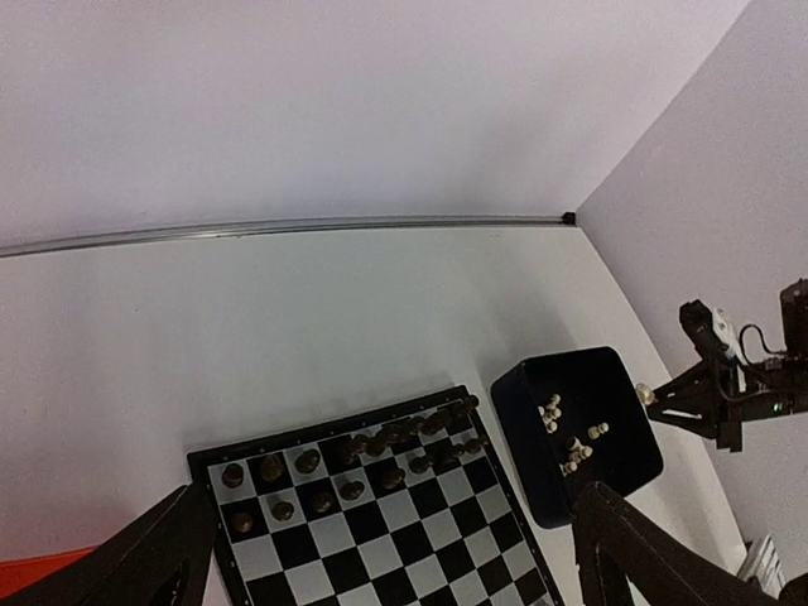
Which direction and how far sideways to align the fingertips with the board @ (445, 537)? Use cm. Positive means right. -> 4.6
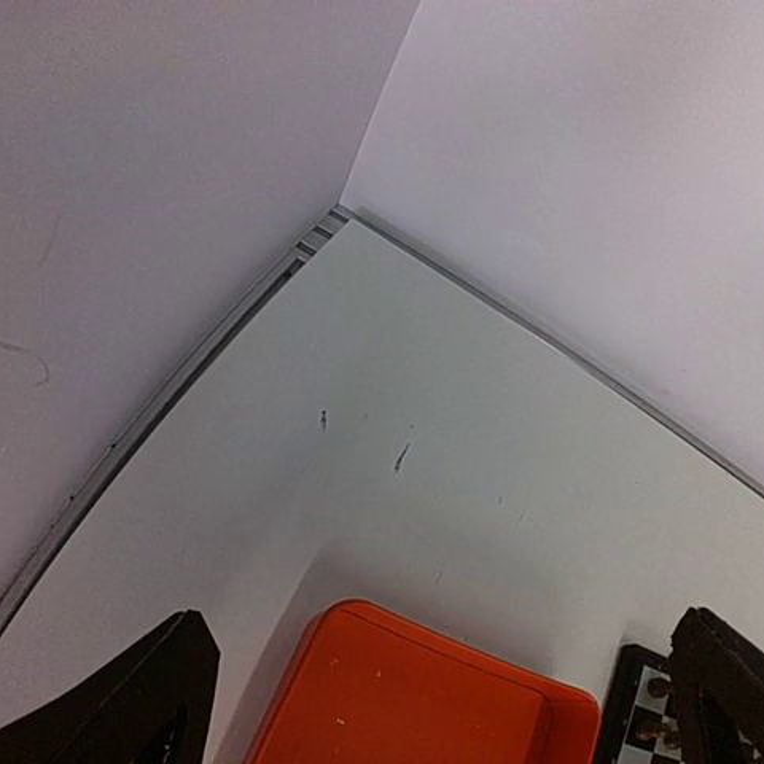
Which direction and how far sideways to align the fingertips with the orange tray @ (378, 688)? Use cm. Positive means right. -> -4.0
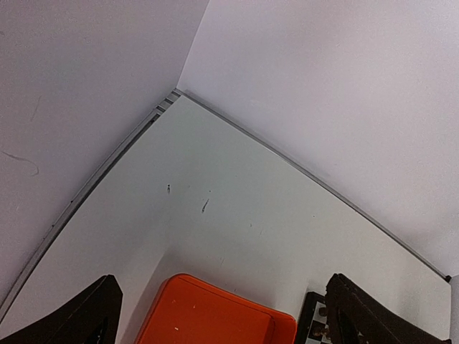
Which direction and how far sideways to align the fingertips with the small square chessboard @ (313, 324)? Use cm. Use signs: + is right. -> 14.5
